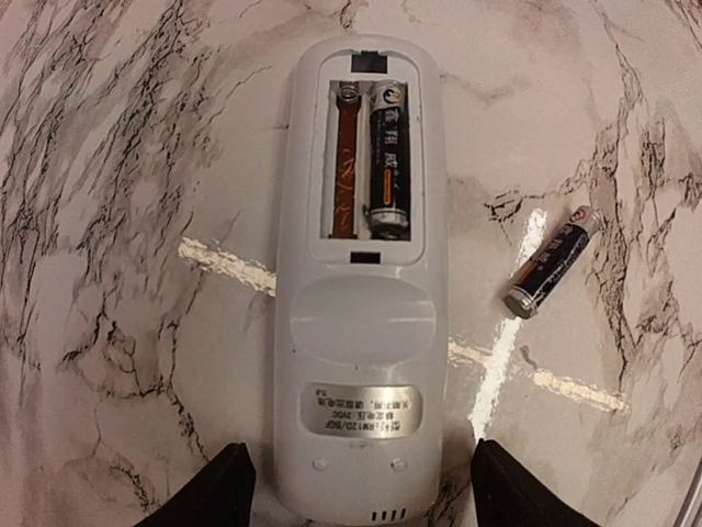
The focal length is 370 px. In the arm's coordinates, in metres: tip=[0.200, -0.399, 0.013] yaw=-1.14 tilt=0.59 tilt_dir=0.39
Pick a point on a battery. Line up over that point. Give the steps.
Battery: pixel (544, 269)
Going straight down, the gripper lands at: (361, 463)
Offset right in the image ≈ 0.054 m
Offset up in the image ≈ 0.052 m
Image right, in the arm's axes = (cos(yaw), sin(yaw)) = (cos(-1.14), sin(-1.14)) = (0.418, -0.909)
Image up, in the arm's axes = (-sin(yaw), cos(yaw)) = (0.909, 0.418)
Move = offset right × image right + offset up × image up = 0.054 × (0.418, -0.909) + 0.052 × (0.909, 0.418) = (0.070, -0.027) m
New position = tip + move = (0.200, -0.399) + (0.070, -0.027) = (0.270, -0.426) m
Length of the move = √(0.070² + (-0.027)²) = 0.075 m
Lined up already (within 0.02 m)? 0.075 ≥ 0.02, so no
